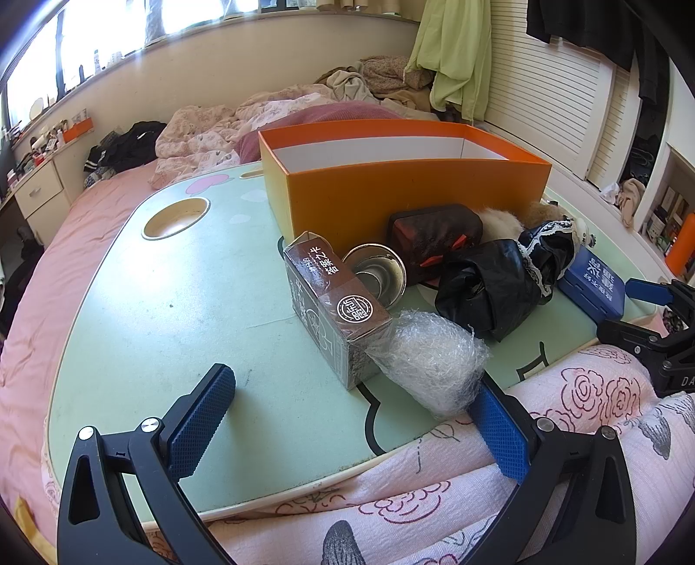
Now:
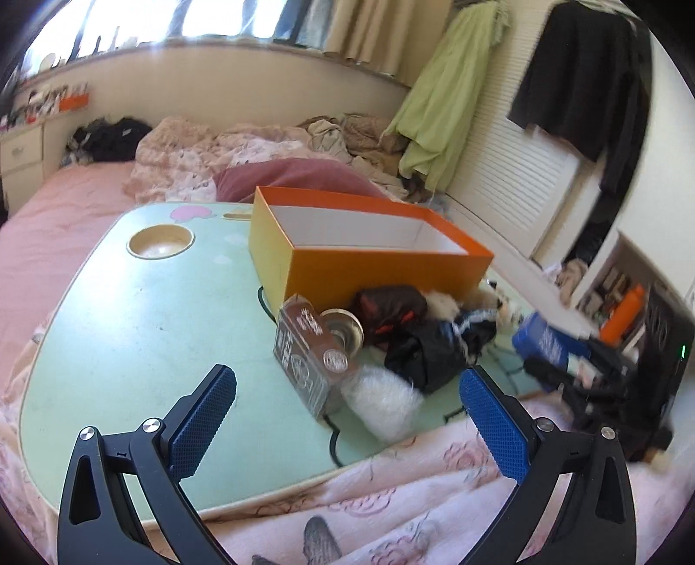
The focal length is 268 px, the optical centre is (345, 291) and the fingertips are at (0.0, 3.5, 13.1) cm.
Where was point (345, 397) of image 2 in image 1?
[376, 360]
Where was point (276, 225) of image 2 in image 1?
[274, 161]
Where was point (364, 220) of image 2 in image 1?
[394, 145]
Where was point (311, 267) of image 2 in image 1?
[318, 195]
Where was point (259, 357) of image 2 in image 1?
[277, 317]
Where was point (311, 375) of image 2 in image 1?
[327, 334]
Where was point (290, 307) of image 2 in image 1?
[295, 248]
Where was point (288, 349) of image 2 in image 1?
[302, 302]
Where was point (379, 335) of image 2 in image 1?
[426, 269]
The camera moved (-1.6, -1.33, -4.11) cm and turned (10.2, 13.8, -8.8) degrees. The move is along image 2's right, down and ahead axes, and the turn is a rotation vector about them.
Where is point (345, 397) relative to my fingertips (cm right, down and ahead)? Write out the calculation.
Same point in image 1: (376, 360)
Lens distortion: small
Corrected for the turn = (376, 360) rotated by (-10.2, -13.8, 8.8) degrees = (295, 414)
Disparity in x = 295 - 345 = -50 px
Pixels from centre = 295 - 345 = -50 px
Depth = (focal length × move right - pixels from centre × move ahead) / disparity = (268 × (-1.6) - (-50) × (-4.11)) / (-50) = (-428.8 - 205.5) / (-50) = -634.3 / (-50) = 12.7 cm
Right of the camera ≈ 0.0 cm
Down from the camera ≈ 5.3 cm
From the fingertips = (right, down, depth) - fingertips = (0.0, 5.3, 12.7) - (0.0, 3.5, 13.1) = (0.0, 1.8, -0.4) cm
Would the fingertips close on that exact spot? maybe
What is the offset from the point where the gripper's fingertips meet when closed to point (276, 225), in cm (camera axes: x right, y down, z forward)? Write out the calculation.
Same point in image 1: (274, 161)
Lens distortion: large, but it has little effect on this depth
Corrected for the turn = (274, 161) rotated by (-10.2, -13.8, 8.8) degrees = (226, 193)
Disparity in x = 226 - 276 = -50 px
Pixels from centre = 226 - 345 = -119 px
Depth = (focal length × move right - pixels from centre × move ahead) / disparity = (268 × (-1.6) - (-119) × (-4.11)) / (-50) = (-428.8 - 489.09) / (-50) = -917.89 / (-50) = 18.4 cm
Right of the camera ≈ -5.0 cm
Down from the camera ≈ -4.7 cm
From the fingertips = (right, down, depth) - fingertips = (-5.0, -4.7, 18.4) - (0.0, 3.5, 13.1) = (-5.0, -8.2, 5.3) cm
Would the fingertips close on that exact spot? no
